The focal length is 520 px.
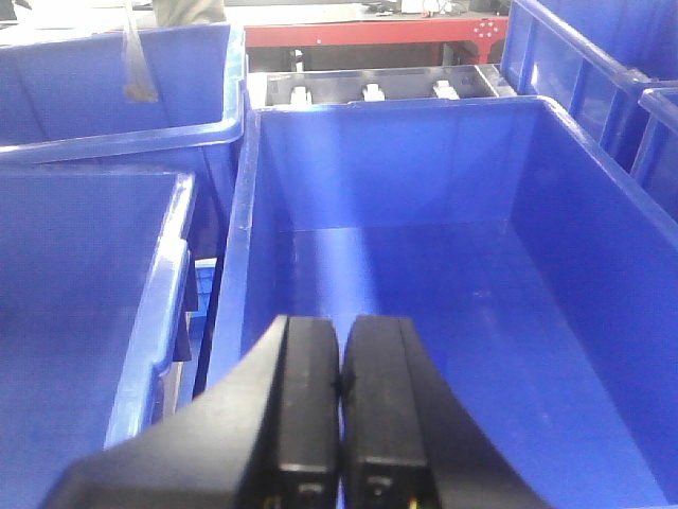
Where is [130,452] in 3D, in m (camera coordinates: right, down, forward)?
(-0.025, 0.028, 0.067)

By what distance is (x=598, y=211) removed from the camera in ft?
1.603

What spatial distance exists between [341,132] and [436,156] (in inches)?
4.72

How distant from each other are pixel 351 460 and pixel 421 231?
1.996ft

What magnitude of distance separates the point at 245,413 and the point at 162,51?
769mm

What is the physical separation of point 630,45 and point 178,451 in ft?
4.083

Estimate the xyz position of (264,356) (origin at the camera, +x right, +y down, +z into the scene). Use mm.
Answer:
(-12, 24, 99)

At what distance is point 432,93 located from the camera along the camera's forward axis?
105.2 cm

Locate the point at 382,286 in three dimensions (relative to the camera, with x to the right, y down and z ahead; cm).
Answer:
(6.3, 6.2, 59.6)

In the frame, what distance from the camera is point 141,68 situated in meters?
0.699

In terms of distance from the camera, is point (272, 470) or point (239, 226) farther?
point (239, 226)

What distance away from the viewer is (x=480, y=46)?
1287mm

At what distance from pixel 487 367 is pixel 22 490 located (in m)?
0.407

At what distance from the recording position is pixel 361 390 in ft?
0.296

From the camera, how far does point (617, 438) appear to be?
44.0cm

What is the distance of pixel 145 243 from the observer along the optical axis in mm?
520

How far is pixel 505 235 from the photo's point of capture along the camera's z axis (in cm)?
66.2

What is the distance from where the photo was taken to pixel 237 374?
9.2cm

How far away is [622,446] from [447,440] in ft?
1.464

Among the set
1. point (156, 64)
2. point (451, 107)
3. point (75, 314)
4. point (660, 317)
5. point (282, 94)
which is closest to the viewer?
point (660, 317)

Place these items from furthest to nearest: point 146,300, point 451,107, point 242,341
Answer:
point 451,107 → point 146,300 → point 242,341

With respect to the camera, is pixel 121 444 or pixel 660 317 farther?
pixel 660 317
